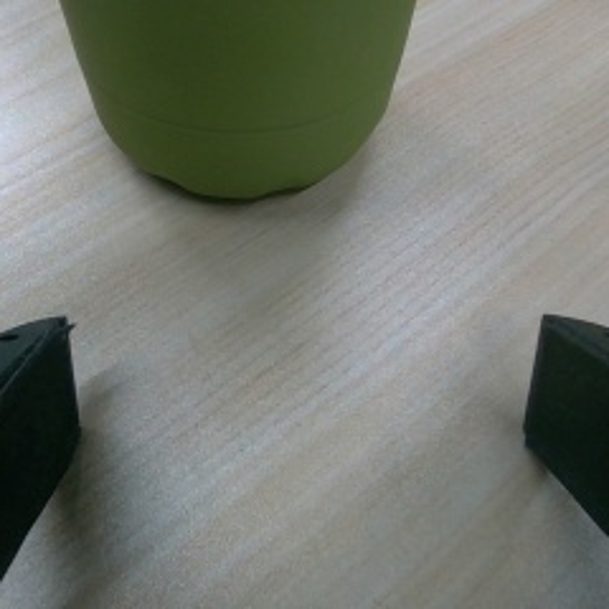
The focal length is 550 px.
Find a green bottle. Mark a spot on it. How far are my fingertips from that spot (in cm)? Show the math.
Where the fingertips would meet: pixel (305, 341), depth ≈ 11.4 cm
Green bottle: pixel (242, 85), depth ≈ 9.5 cm
Forward = object depth − fingertip depth = 9.5 − 11.4 = -1.9 cm
Right of the fingertips ≈ -1.2 cm
Down from the fingertips ≈ -4.5 cm
Total distance = √(forward² + right² + down²) = √((-1.9)² + (-1.2)² + (-4.5)²) = 5.0 cm
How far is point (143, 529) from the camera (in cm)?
9.5
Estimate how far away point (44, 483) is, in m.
0.078
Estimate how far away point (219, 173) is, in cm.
11.5
